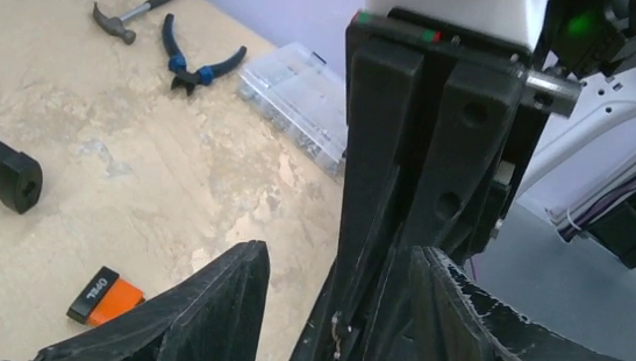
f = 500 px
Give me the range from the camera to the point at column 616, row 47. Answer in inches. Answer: 9.1 inches
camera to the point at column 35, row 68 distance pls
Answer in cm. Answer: 56.7 centimetres
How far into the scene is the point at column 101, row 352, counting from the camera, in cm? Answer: 7.4 centimetres
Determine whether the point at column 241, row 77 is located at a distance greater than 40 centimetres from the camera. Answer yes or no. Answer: yes
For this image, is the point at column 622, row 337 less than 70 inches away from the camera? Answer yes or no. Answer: yes
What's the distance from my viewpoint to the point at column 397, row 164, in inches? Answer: 6.6 inches
